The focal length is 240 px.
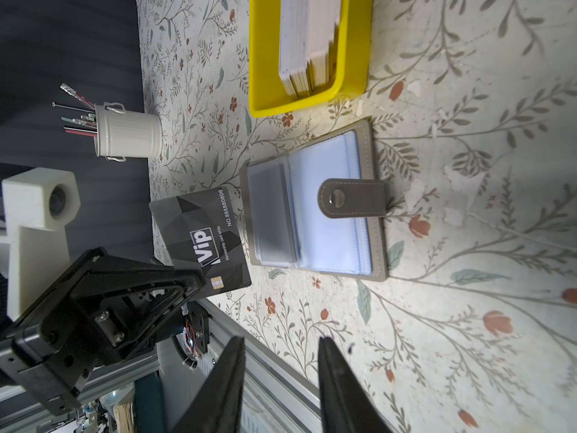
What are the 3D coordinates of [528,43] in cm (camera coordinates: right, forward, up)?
(10.7, 11.0, 7.2)

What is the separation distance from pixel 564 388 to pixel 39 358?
268mm

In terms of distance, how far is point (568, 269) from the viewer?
0.355 feet

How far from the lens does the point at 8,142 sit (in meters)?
0.498

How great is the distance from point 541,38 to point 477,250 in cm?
9.3

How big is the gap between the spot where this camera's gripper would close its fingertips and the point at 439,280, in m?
0.106

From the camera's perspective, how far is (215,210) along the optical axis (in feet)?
0.566

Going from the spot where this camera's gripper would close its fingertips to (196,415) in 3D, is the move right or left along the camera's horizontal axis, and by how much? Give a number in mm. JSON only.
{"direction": "left", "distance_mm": 18}

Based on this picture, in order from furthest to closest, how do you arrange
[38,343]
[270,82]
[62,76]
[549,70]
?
[62,76] → [270,82] → [38,343] → [549,70]

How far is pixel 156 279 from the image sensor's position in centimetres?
17.7

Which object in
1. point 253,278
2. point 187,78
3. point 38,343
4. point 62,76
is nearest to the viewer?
point 38,343

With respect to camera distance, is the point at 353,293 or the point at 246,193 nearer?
the point at 353,293

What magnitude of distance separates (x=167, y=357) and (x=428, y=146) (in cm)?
75.7

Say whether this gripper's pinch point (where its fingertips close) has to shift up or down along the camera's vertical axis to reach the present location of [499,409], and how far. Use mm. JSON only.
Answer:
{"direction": "down", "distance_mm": 44}

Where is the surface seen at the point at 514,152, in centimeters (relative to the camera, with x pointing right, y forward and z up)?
(10.6, 11.6, 2.8)

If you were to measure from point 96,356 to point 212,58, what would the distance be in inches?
13.18

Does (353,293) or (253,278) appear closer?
(353,293)

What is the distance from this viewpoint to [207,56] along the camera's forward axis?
334 mm

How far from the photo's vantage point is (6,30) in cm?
49.1

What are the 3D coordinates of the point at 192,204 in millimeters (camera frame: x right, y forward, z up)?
(-68, 168, 8)

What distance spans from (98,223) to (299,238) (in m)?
0.624

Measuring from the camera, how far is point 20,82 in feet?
1.660

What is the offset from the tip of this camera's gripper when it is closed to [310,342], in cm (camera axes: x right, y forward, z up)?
(2.4, 13.6, -6.2)

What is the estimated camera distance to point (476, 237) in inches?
5.13

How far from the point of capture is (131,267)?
0.598 feet

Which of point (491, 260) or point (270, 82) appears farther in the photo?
point (270, 82)

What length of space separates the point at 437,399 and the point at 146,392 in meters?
0.819
